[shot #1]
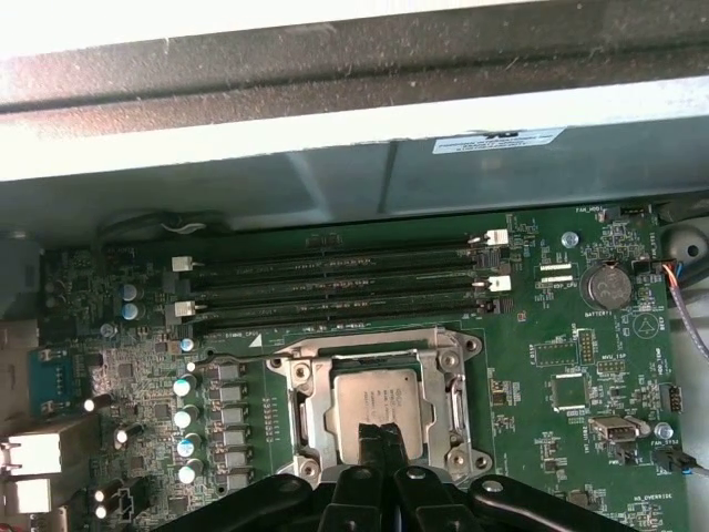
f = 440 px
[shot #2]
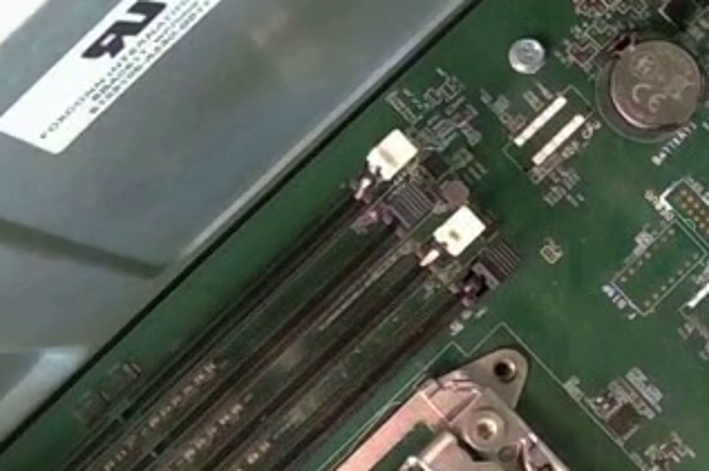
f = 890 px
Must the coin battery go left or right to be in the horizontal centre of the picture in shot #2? left
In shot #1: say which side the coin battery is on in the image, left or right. right
